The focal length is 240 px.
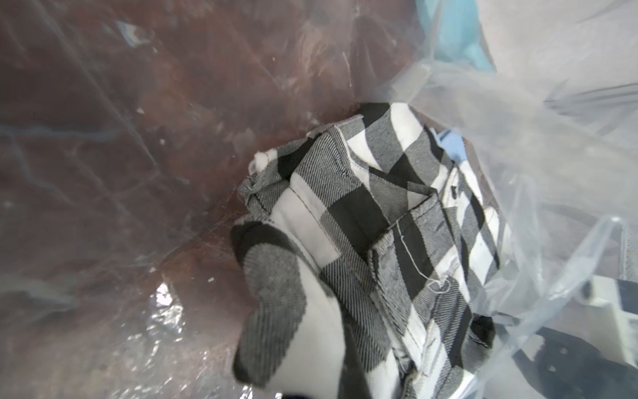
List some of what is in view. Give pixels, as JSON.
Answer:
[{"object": "black-and-white checked shirt", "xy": [357, 247]}]

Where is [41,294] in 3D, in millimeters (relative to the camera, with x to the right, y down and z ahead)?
(-113, 37, 104)

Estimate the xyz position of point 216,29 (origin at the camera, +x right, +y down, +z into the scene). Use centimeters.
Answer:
(-5.9, -9.2, 14.3)

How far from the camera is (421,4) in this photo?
0.289m

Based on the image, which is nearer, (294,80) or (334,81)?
(294,80)

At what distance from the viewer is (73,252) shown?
0.357 ft

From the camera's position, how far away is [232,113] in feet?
0.495

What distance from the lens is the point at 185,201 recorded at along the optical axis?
0.447 ft

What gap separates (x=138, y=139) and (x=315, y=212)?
0.093m

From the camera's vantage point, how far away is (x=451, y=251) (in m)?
0.182

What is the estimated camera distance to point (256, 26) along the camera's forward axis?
15.8 centimetres

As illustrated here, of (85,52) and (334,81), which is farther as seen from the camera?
(334,81)

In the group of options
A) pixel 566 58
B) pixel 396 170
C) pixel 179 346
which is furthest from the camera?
pixel 566 58

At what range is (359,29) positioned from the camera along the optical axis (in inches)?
8.78

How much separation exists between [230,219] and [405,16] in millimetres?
285

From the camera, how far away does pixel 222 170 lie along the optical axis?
0.487ft

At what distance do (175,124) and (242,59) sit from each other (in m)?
0.057

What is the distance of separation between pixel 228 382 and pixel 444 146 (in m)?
0.252
